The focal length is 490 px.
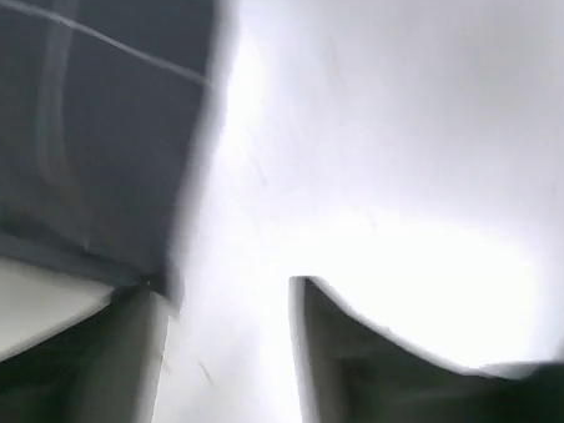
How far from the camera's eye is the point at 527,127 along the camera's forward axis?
1.130 feet

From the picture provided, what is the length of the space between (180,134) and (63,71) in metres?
0.061

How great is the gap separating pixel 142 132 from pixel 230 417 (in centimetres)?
17.3

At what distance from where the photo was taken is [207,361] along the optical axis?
282mm

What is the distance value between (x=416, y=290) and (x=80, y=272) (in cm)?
20.5

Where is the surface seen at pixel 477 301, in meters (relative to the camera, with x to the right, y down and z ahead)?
(0.128, 0.060, 0.329)

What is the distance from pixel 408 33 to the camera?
1.065 feet

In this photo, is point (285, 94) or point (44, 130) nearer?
point (44, 130)

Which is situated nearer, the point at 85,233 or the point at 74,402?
the point at 74,402

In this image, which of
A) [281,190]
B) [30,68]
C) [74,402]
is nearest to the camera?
[74,402]

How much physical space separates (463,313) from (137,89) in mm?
245

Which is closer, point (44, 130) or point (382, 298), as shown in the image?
point (44, 130)

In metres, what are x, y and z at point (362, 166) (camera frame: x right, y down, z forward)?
(0.050, -0.028, 0.312)

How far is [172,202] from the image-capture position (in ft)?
0.790

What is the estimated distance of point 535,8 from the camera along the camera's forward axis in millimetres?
350

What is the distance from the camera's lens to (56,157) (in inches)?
8.59

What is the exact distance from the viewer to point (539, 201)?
1.130ft

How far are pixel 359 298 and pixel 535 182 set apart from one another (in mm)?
148

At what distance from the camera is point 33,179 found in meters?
0.216

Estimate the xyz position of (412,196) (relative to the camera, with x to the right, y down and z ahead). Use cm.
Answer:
(8.3, -0.9, 32.0)

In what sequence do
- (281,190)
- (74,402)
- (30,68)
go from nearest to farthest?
(74,402) → (30,68) → (281,190)

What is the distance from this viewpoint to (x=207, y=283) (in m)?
0.284

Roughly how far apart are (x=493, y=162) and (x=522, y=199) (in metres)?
0.032
